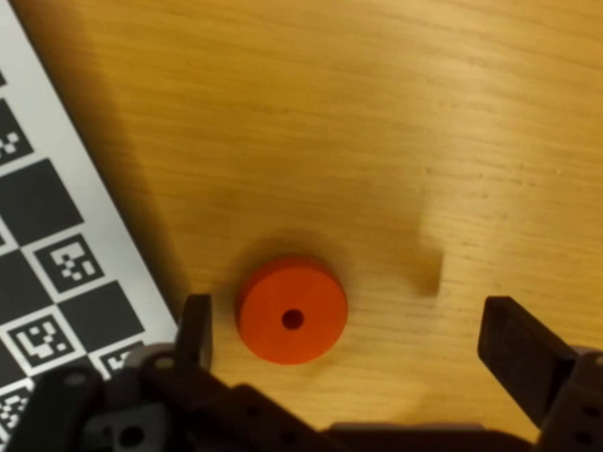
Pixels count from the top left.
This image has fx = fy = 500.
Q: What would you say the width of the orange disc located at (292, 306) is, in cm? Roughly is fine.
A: Around 4 cm across.
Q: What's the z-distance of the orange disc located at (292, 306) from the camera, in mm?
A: It's 162 mm away.
